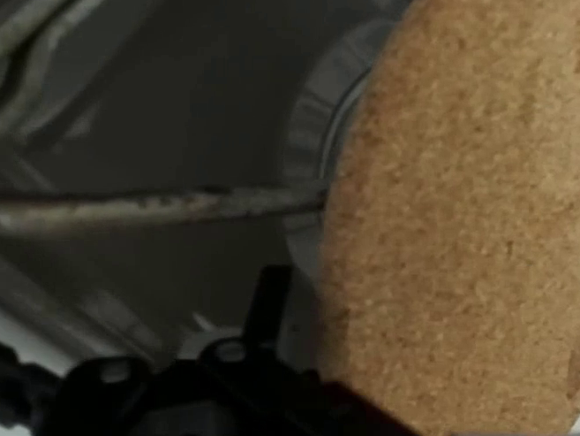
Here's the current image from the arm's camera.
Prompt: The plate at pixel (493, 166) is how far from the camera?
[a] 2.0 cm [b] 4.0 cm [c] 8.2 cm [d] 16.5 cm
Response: [d] 16.5 cm

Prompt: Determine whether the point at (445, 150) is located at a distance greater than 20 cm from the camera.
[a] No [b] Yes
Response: [a] No

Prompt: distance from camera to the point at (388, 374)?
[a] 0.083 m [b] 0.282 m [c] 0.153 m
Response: [c] 0.153 m

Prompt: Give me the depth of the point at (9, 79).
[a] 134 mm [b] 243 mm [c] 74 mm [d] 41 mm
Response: [a] 134 mm

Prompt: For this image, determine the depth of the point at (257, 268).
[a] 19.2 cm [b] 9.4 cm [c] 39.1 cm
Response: [a] 19.2 cm

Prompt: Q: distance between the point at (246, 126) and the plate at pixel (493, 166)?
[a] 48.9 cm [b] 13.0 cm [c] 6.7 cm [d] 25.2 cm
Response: [c] 6.7 cm

